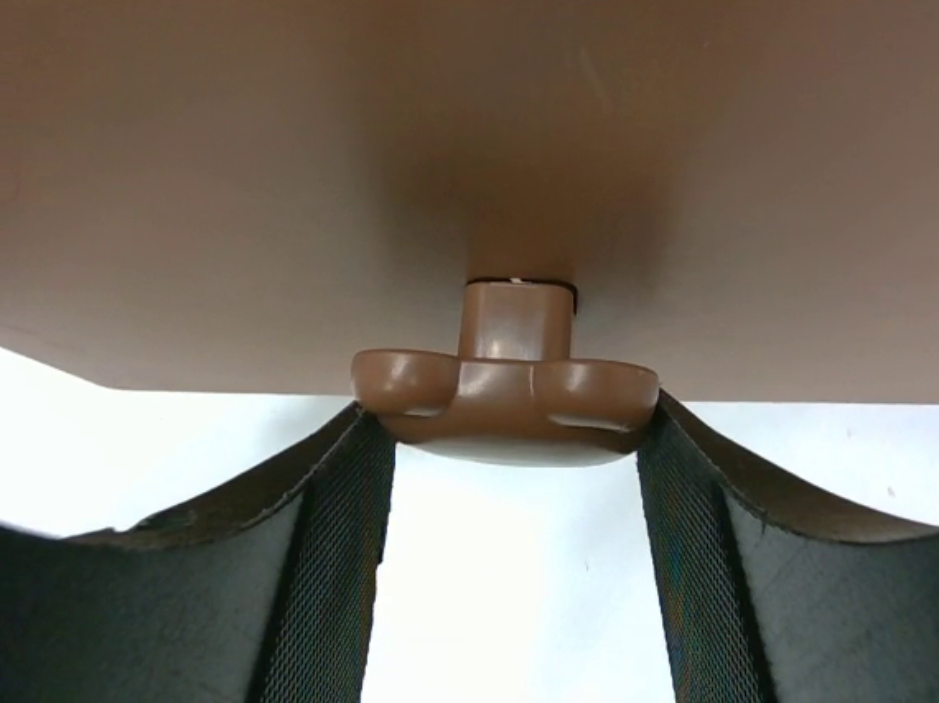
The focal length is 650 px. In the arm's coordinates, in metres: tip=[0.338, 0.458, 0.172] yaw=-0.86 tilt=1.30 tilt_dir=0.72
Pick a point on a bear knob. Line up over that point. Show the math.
Bear knob: at (508, 391)
Going straight down, the gripper lands at: (515, 399)
Error right in the picture: about 0.000 m
Error up in the picture: about -0.009 m
Picture right, in the arm's axes = (cos(yaw), sin(yaw)) = (cos(-0.86), sin(-0.86)) = (0.652, -0.758)
Picture up, in the arm's axes = (-sin(yaw), cos(yaw)) = (0.758, 0.652)
Move = error right * picture right + error up * picture up = 0.000 * (0.652, -0.758) + (-0.009) * (0.758, 0.652) = (-0.007, -0.006) m
Goal = tip + move = (0.338, 0.458) + (-0.007, -0.006) = (0.331, 0.452) m
Distance to move = sqrt((-0.007)^2 + (-0.006)^2) = 0.009 m
Lined up before the move (within 0.02 m)? 0.009 < 0.02, so yes
